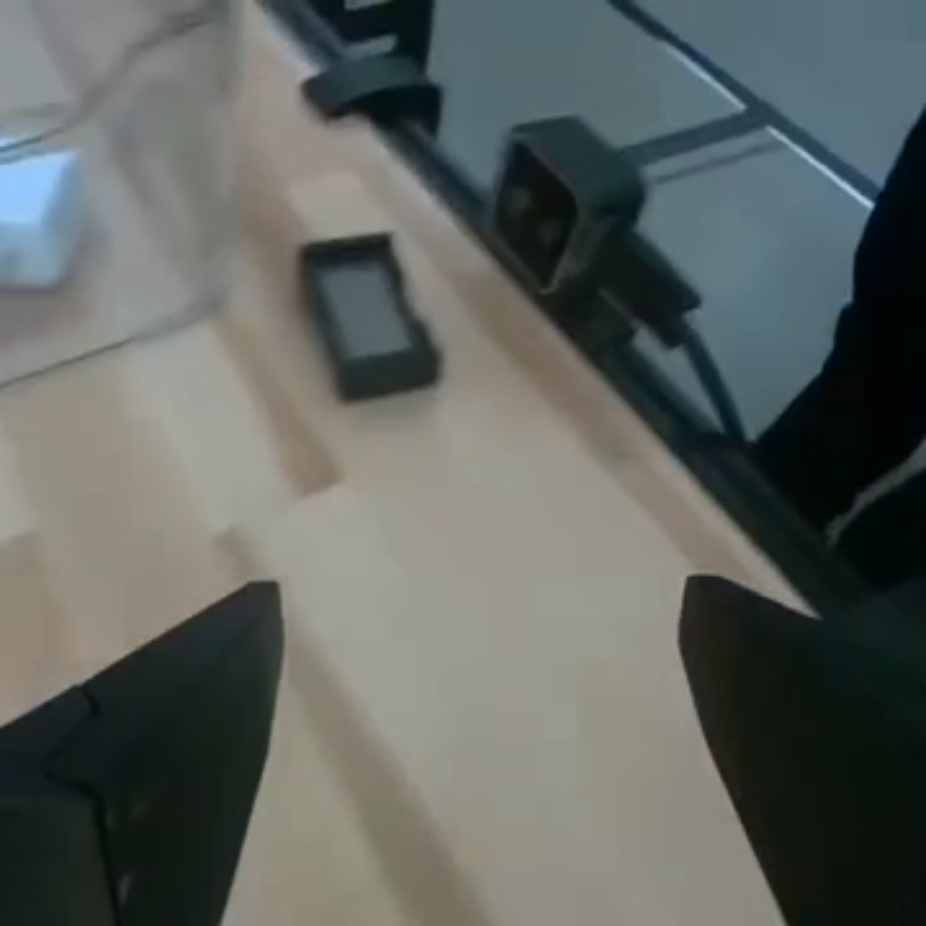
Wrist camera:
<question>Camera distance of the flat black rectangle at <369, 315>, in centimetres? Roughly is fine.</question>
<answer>approx. 30 centimetres</answer>
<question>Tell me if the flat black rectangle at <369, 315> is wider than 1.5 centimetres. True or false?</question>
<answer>true</answer>
